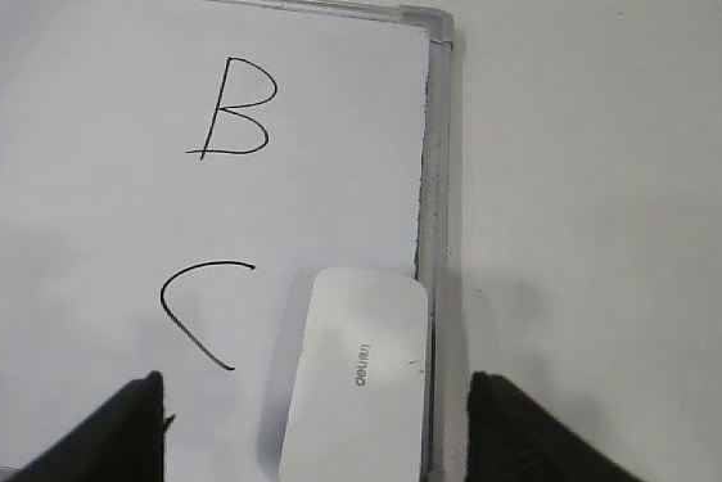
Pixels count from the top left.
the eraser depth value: 29 cm.
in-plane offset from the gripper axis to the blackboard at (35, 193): Left: 17 cm, down: 4 cm.
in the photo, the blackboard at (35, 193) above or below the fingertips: Above.
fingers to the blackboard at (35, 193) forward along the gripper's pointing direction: 29 cm.
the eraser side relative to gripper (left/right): Right.
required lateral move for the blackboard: Left.
